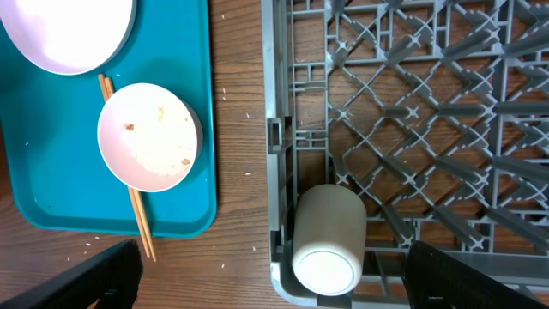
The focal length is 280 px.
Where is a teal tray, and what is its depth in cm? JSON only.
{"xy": [69, 193], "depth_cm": 39.2}
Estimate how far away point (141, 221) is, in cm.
35.3
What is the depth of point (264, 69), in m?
0.217
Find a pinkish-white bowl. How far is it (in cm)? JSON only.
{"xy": [132, 101], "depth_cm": 31.8}
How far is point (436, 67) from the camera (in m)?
0.274
